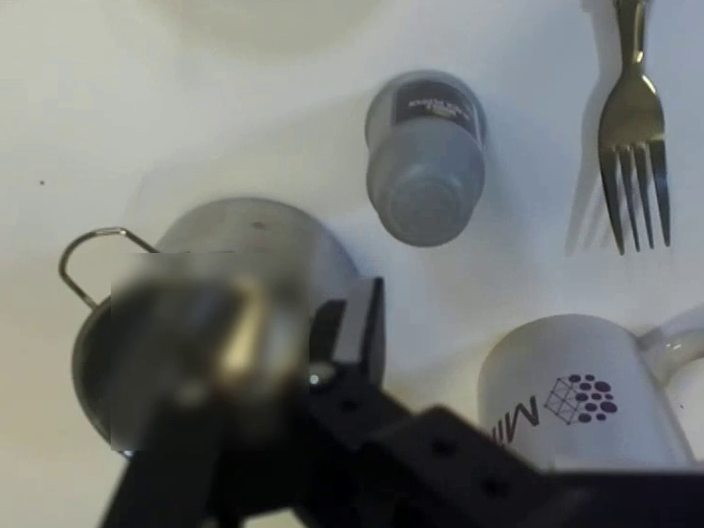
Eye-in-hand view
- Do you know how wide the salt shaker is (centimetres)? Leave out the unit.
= 3.4
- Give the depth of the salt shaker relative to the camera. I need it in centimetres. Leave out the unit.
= 19.6
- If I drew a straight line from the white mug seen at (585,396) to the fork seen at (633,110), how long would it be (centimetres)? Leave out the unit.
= 10.1
